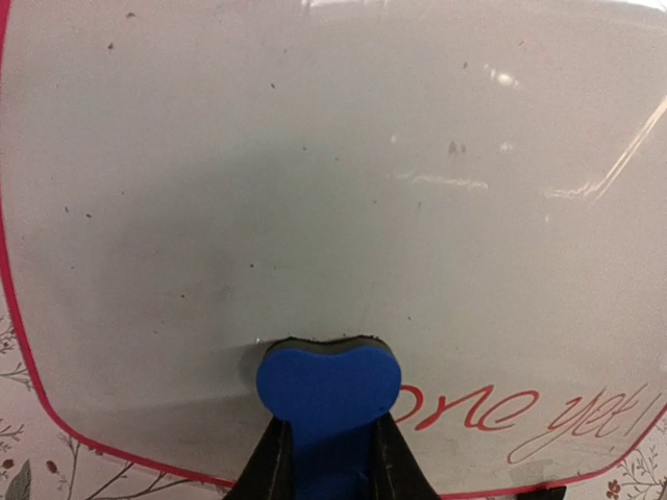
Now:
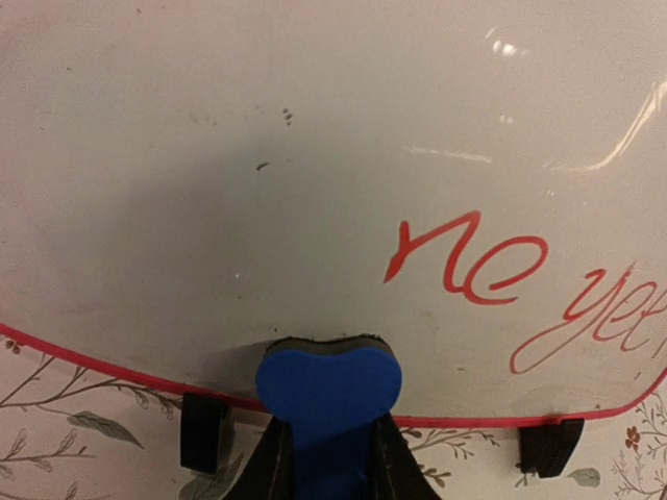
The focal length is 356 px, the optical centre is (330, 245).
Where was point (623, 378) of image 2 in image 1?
[600, 452]
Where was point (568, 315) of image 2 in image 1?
[551, 426]
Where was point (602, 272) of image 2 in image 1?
[579, 398]
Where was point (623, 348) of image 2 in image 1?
[598, 436]
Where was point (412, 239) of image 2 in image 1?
[449, 405]
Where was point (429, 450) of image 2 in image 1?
out of view
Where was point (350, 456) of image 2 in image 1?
moved
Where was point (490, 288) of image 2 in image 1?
[497, 421]
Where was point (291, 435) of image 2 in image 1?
on the gripper
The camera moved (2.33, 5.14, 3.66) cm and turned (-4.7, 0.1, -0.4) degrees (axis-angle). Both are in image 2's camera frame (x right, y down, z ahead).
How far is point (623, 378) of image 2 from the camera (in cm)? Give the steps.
Same point in image 1: (600, 452)
Lens distortion: too large to triangulate
Depth ≈ 12.2 cm
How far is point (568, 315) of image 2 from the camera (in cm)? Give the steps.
Same point in image 1: (551, 426)
Lens distortion: too large to triangulate
Depth ≈ 10.0 cm
